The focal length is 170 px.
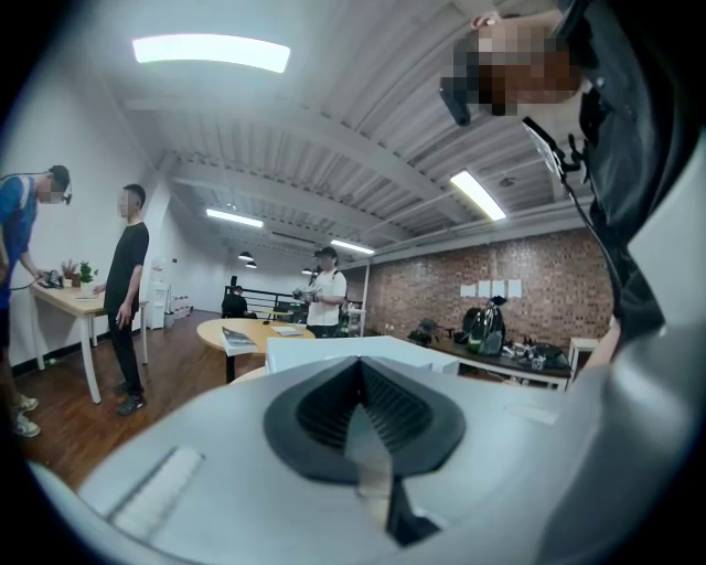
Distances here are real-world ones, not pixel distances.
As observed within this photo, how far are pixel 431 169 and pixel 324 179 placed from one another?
1577mm

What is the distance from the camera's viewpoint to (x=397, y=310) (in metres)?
4.14

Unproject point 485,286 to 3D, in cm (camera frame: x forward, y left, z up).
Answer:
(244.7, -233.2, -16.3)

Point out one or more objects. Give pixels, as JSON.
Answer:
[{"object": "thin grey strip", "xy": [370, 452]}]

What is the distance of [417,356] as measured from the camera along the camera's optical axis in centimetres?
39.3

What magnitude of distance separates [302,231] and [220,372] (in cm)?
371.3

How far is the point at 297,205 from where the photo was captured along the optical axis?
2.63 m

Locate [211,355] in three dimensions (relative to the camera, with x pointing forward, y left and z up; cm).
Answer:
(172.7, 191.5, -107.2)

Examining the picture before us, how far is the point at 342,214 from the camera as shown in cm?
302.9

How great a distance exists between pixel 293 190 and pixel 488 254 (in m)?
3.60

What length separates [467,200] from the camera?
2339mm

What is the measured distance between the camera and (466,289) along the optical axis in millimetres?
2756

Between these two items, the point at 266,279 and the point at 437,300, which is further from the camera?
the point at 266,279

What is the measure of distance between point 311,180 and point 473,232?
2.96m

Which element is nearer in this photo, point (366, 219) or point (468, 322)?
point (468, 322)

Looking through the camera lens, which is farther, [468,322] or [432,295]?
[432,295]

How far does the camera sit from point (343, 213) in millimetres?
3041

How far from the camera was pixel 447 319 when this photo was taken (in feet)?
9.72
